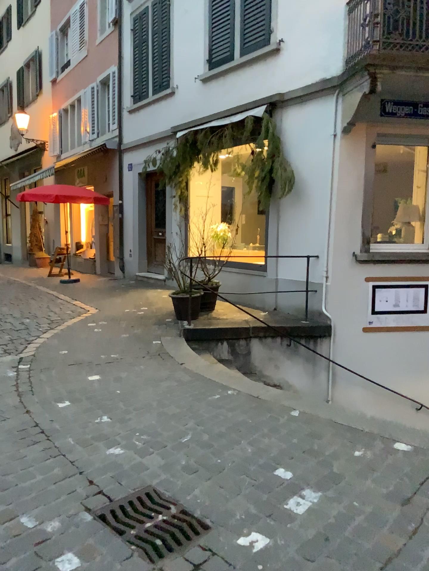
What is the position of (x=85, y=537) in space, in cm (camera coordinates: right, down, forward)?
(-58, 116, 213)

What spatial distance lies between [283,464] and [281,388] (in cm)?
122

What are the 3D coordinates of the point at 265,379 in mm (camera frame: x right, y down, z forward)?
(462, 885, 4180)

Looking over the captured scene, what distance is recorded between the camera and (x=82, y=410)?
347 centimetres

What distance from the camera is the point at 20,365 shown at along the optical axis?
4.45 m

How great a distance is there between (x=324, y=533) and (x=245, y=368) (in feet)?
7.67

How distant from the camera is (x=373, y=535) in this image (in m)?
2.13

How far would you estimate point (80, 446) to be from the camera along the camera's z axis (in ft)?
9.64

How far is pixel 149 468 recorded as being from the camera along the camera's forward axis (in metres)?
2.71

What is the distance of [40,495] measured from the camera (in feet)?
7.95

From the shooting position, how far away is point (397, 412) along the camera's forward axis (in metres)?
3.32

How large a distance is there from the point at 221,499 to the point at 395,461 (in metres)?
1.05

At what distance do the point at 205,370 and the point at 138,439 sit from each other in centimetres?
145

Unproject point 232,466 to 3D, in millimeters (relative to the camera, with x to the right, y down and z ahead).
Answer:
(108, 1081, 2729)

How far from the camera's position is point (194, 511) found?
2.36 m

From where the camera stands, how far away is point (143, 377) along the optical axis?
165 inches
